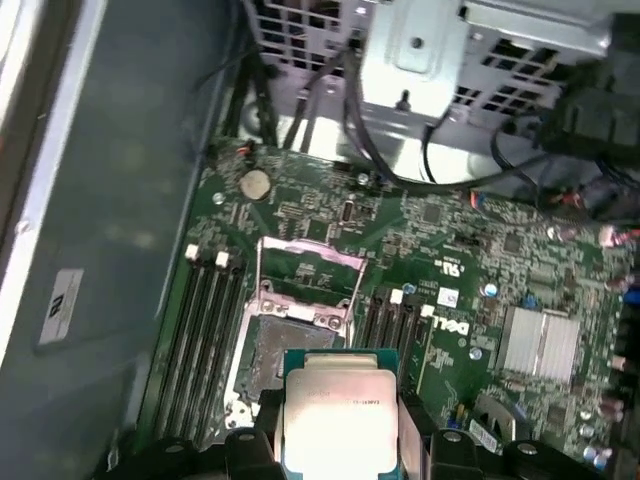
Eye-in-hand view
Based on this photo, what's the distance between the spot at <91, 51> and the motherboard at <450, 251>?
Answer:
22.9 cm.
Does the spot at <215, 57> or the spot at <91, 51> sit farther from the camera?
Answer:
The spot at <215, 57>.
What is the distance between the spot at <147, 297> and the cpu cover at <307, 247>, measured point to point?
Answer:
10.6 cm.
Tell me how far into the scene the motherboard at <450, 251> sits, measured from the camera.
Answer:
27.1 cm.
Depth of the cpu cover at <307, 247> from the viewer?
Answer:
27.3 cm.
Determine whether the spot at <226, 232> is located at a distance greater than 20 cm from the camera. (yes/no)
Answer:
Yes.
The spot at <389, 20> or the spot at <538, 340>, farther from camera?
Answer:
The spot at <538, 340>.
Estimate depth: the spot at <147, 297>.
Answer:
24.2 cm.
